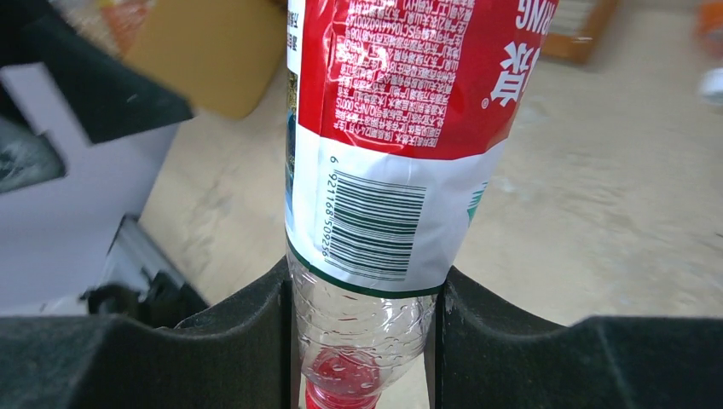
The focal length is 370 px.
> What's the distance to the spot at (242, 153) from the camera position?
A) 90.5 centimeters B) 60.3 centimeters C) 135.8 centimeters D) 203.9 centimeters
B)
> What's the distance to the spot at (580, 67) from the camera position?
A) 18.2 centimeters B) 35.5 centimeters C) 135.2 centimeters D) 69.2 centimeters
B)
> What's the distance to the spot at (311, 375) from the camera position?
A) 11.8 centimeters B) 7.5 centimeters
A)
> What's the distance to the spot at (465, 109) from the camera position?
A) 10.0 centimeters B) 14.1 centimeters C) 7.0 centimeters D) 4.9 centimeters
C)
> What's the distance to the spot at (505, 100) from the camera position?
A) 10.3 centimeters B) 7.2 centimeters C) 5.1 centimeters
B)
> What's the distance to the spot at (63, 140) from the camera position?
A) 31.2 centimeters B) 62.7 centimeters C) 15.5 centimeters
B)
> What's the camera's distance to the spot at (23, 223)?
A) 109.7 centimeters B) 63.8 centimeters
B)
